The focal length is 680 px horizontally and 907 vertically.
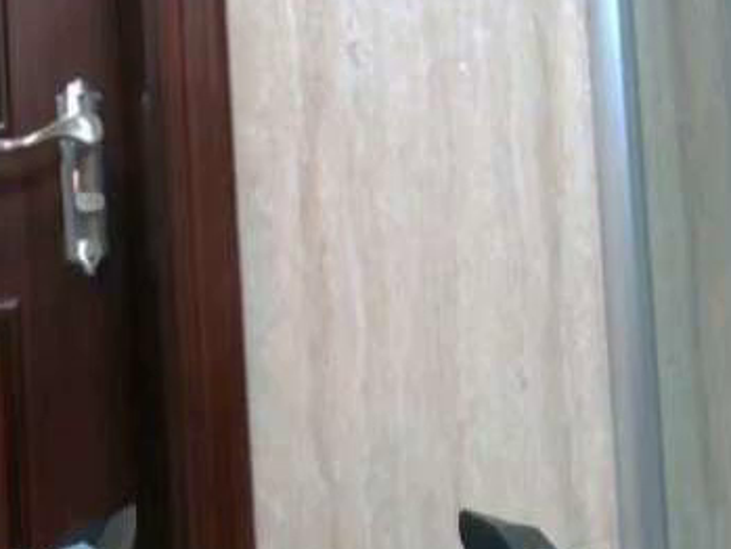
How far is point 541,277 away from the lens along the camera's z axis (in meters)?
0.840

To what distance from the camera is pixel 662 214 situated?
961 millimetres

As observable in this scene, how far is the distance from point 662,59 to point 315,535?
26.46 inches

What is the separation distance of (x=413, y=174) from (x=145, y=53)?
0.294m

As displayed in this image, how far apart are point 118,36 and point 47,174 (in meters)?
0.131

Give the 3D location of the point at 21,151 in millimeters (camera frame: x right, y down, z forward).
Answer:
(-337, -90, 628)

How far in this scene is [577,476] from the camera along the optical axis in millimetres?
854

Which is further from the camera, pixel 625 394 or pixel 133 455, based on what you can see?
pixel 625 394

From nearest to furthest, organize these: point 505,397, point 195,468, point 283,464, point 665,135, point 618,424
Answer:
1. point 195,468
2. point 283,464
3. point 505,397
4. point 618,424
5. point 665,135

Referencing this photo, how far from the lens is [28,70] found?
2.088 feet

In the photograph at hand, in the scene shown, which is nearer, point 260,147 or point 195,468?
point 195,468

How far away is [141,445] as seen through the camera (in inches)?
25.56

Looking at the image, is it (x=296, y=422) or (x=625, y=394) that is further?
(x=625, y=394)

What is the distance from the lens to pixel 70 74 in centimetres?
65.5

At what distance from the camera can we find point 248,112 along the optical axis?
65.3cm

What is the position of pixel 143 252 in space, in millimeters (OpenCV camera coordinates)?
(-220, -16, 650)

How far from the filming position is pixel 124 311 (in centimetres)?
66.8

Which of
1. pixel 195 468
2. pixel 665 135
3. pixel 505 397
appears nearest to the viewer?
pixel 195 468

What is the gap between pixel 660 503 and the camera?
87.9cm

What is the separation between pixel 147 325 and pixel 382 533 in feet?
0.946

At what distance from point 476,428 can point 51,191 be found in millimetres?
490

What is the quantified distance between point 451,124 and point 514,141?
0.090 meters

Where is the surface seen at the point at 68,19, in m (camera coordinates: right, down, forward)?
(-0.300, -0.193, 0.656)
